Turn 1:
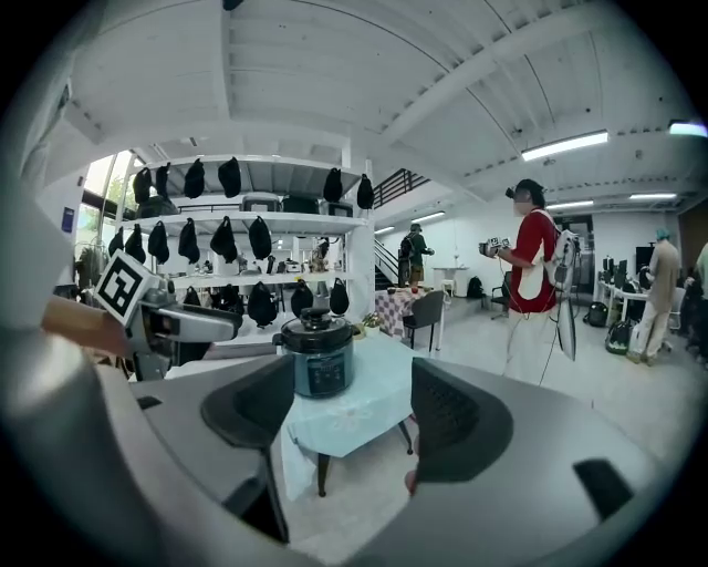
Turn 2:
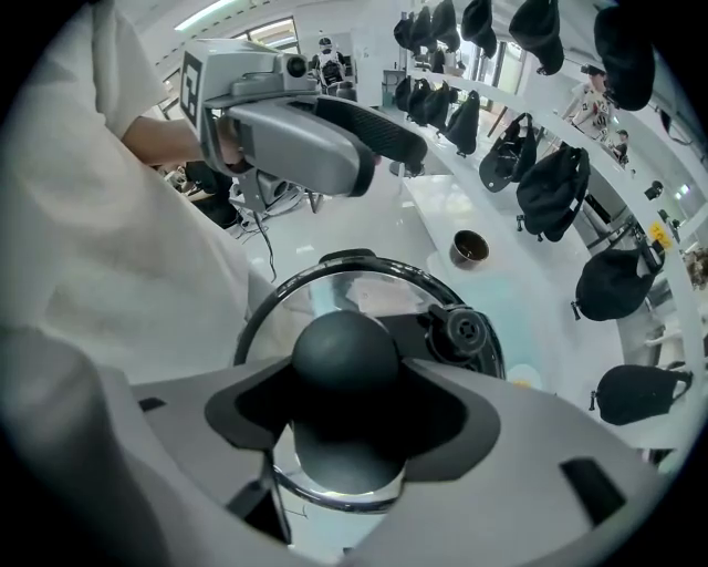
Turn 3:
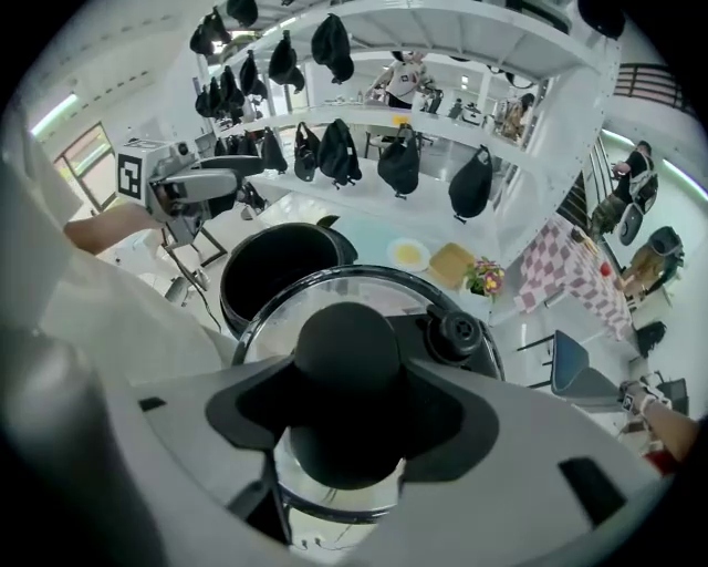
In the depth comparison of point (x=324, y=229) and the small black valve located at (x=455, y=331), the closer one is the small black valve located at (x=455, y=331).
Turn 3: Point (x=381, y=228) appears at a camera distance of 0.64m.
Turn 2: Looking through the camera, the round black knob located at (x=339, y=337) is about 0.10m away.
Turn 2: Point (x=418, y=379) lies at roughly 0.08m from the camera.
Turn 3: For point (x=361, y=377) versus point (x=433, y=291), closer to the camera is point (x=361, y=377).
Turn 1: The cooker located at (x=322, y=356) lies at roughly 0.45m from the camera.
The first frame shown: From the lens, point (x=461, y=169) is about 2.52m away.
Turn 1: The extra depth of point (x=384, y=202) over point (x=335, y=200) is 4.10m.
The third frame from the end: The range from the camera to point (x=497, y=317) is 2.86m.
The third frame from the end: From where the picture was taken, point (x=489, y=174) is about 2.28m away.
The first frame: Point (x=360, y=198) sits 1.25m from the camera.
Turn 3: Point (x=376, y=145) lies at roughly 1.30m from the camera.
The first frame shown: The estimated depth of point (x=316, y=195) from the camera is 1.64m.
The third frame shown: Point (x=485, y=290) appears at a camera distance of 0.37m.
